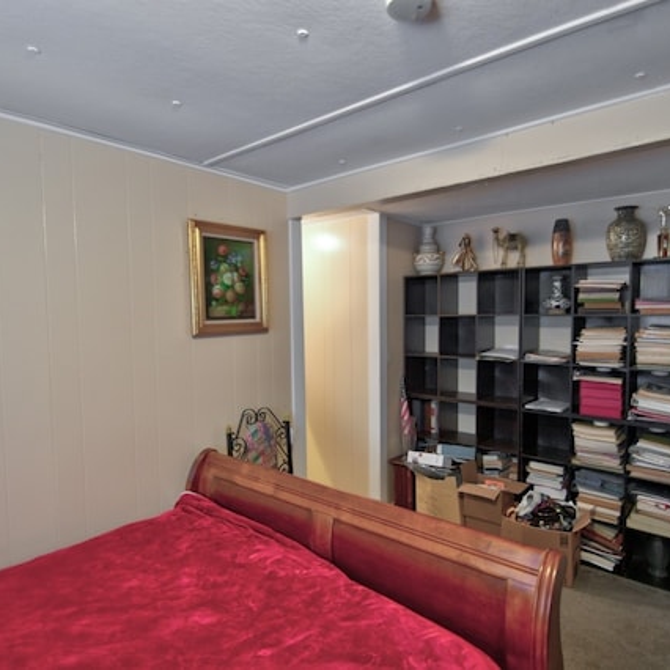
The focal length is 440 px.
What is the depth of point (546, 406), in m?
3.053
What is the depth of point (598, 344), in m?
2.824
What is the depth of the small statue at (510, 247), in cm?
327.9
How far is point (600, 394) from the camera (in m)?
2.814
